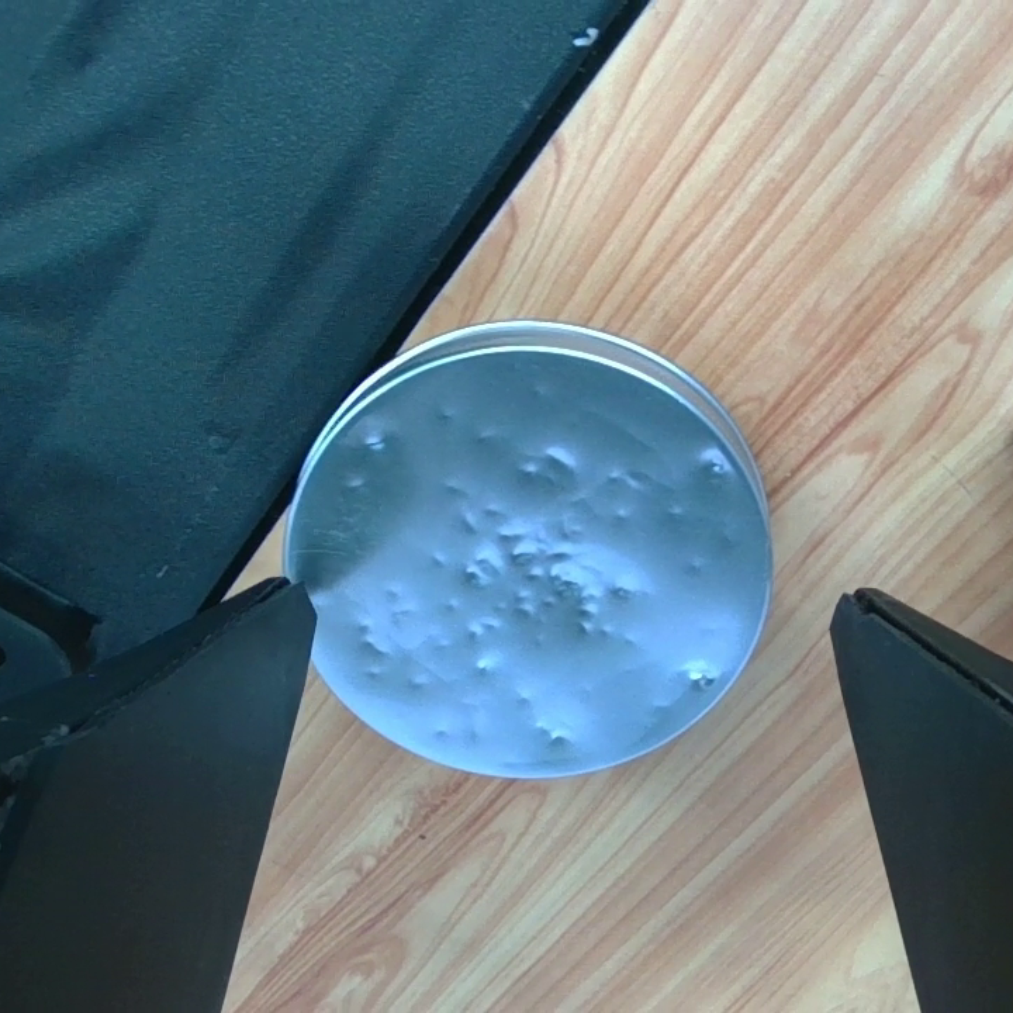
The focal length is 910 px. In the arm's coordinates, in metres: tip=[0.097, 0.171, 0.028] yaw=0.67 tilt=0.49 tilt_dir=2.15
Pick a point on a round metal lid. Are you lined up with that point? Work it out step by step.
Round metal lid: at (531, 532)
Going straight down, the gripper lands at: (568, 608)
Offset right in the image: about -0.006 m
Offset up in the image: about 0.014 m
Image right, in the arm's axes = (cos(yaw), sin(yaw)) = (cos(0.67), sin(0.67)) = (0.784, 0.621)
Image up, in the arm's axes = (-sin(yaw), cos(yaw)) = (-0.621, 0.784)
Move = offset right * image right + offset up * image up = -0.006 * (0.784, 0.621) + 0.014 * (-0.621, 0.784) = (-0.013, 0.007) m
Target = tip + move = (0.097, 0.171) + (-0.013, 0.007) = (0.084, 0.178) m
Length of the move = sqrt((-0.013)^2 + 0.007^2) = 0.015 m
Lined up (within 0.02 m)? 0.015 < 0.02, so yes
